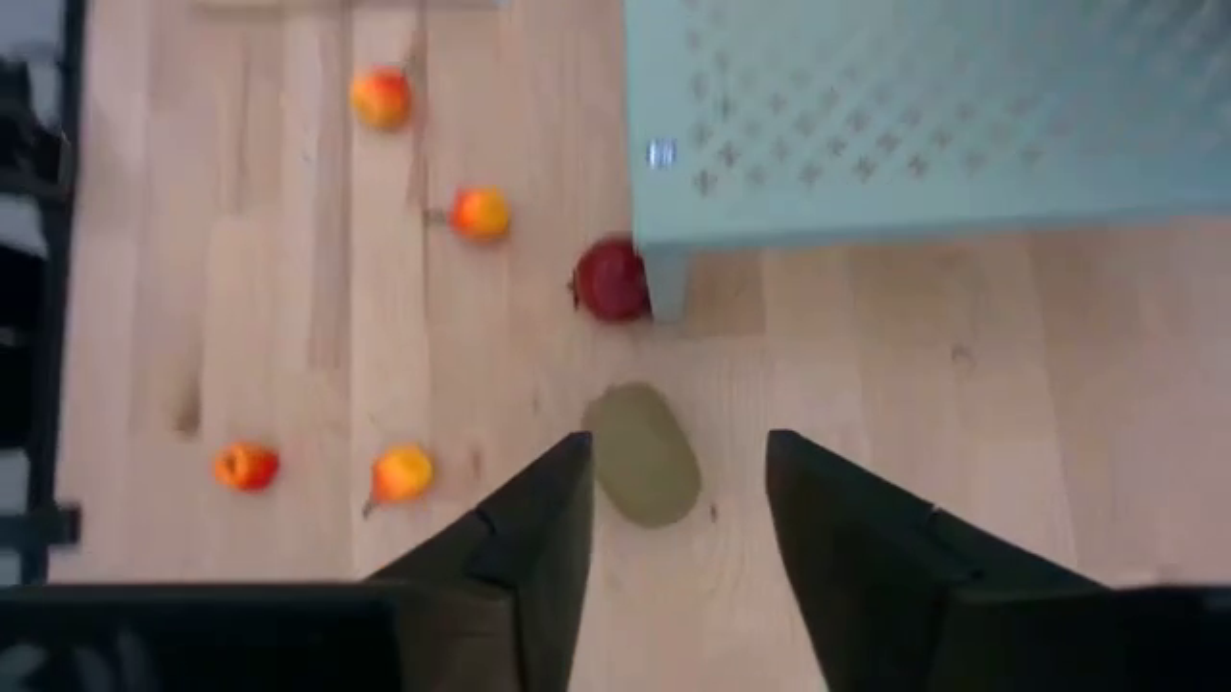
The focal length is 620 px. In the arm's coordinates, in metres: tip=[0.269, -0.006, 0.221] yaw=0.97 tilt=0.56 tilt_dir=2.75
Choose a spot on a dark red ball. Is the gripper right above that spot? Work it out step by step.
Dark red ball: pixel (614, 281)
Going straight down, the gripper lands at: (694, 462)
Gap right in the picture: about -0.037 m
Gap up in the picture: about 0.088 m
Picture right, in the arm's axes = (cos(yaw), sin(yaw)) = (cos(0.97), sin(0.97)) = (0.565, 0.825)
Picture up, in the arm's axes = (-sin(yaw), cos(yaw)) = (-0.825, 0.565)
Move = gap right * picture right + gap up * picture up = -0.037 * (0.565, 0.825) + 0.088 * (-0.825, 0.565) = (-0.094, 0.019) m
Target = tip + move = (0.269, -0.006) + (-0.094, 0.019) = (0.175, 0.013) m
Distance to move = sqrt((-0.094)^2 + 0.019^2) = 0.096 m
Lined up (within 0.02 m)? 0.096 >= 0.02, so no
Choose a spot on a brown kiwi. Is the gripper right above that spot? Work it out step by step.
Brown kiwi: pixel (643, 454)
Going straight down, the gripper lands at: (694, 462)
Gap right in the picture: about -0.024 m
Gap up in the picture: about 0.003 m
Picture right, in the arm's axes = (cos(yaw), sin(yaw)) = (cos(0.97), sin(0.97)) = (0.565, 0.825)
Picture up, in the arm's axes = (-sin(yaw), cos(yaw)) = (-0.825, 0.565)
Move = gap right * picture right + gap up * picture up = -0.024 * (0.565, 0.825) + 0.003 * (-0.825, 0.565) = (-0.016, -0.018) m
Target = tip + move = (0.269, -0.006) + (-0.016, -0.018) = (0.253, -0.024) m
Distance to move = sqrt((-0.016)^2 + (-0.018)^2) = 0.024 m
Lined up (within 0.02 m)? 0.024 >= 0.02, so no
